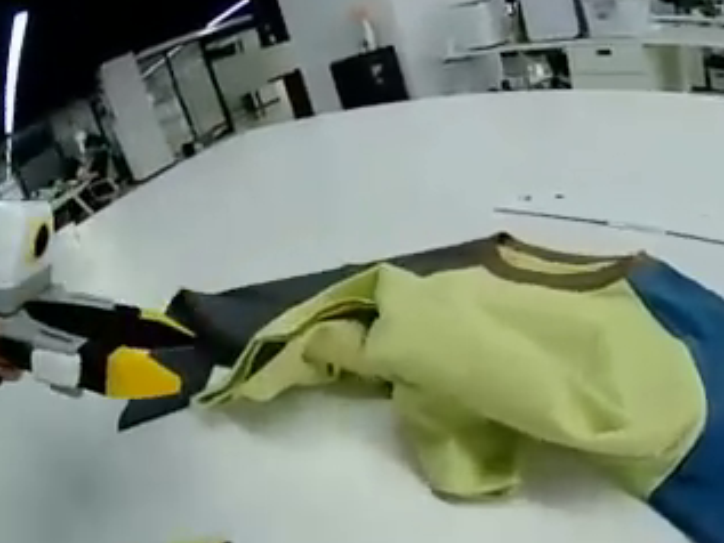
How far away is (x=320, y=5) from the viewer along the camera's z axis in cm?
273.0

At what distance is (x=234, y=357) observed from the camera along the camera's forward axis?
373mm

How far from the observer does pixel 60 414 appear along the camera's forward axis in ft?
1.310

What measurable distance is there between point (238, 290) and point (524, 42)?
2305mm

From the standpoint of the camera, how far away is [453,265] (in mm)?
393

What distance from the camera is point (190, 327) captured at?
40.8 cm

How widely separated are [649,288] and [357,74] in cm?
259.7

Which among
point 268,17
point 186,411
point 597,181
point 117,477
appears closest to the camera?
point 117,477

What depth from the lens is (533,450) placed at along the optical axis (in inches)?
8.31

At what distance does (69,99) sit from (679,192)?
6.686 metres

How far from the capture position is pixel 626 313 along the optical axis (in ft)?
0.867

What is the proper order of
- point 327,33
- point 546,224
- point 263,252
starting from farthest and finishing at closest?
point 327,33 → point 263,252 → point 546,224

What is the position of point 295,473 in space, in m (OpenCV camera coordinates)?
(-0.039, 0.111, 0.250)

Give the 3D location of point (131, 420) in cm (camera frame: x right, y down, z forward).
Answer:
(-19.1, 11.5, 34.7)

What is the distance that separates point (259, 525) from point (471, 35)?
261.4cm

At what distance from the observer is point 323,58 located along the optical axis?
2.938 metres

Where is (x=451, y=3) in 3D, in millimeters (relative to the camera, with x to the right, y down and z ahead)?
(500, -1696, 2647)

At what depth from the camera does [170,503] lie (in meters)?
0.255

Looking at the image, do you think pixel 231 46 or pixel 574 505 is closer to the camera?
pixel 574 505

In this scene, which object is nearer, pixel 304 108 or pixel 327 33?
pixel 327 33

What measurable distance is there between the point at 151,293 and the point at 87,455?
0.290m

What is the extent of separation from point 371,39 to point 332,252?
95.91 inches

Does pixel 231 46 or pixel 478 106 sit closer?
pixel 478 106
